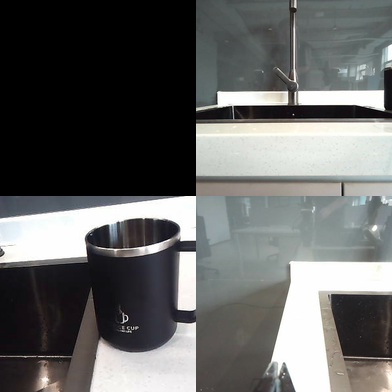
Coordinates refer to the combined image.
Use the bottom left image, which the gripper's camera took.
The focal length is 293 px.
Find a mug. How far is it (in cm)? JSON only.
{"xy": [136, 282], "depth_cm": 25.2}
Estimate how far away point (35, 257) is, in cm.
55.3
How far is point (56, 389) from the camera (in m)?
0.483
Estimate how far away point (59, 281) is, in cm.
49.9
